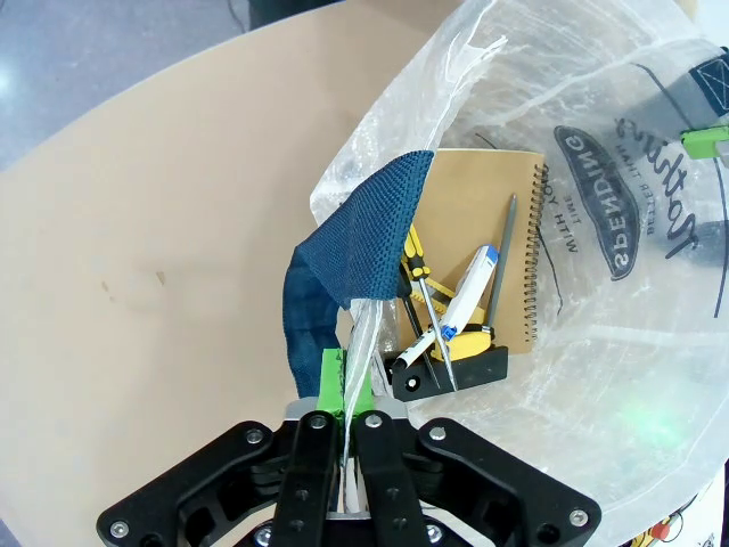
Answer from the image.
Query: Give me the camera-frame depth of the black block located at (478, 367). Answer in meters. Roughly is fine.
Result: about 0.25 meters
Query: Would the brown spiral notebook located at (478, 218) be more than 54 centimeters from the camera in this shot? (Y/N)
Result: N
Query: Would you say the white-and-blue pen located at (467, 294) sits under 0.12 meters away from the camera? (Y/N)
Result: N
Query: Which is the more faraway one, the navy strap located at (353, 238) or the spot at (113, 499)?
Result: the spot at (113, 499)
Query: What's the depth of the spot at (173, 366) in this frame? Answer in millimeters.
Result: about 351 millimeters
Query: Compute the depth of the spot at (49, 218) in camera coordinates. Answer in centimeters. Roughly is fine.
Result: about 32 centimeters
